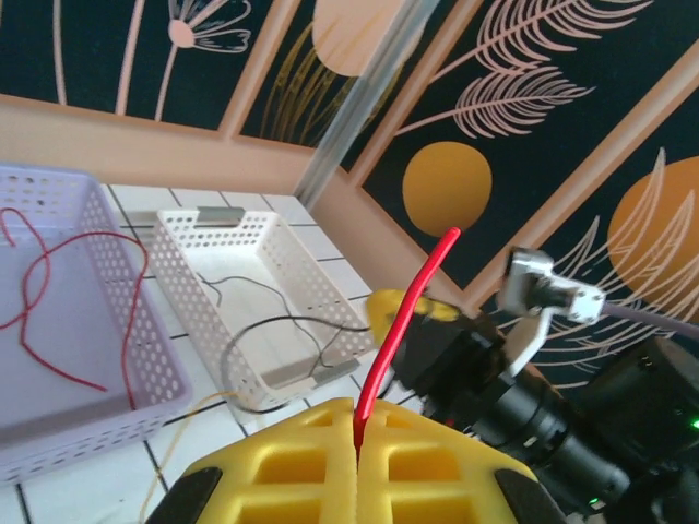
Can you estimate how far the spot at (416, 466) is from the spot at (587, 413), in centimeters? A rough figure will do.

25 cm

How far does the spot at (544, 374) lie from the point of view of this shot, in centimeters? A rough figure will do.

72 cm

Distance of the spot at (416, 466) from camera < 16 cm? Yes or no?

yes

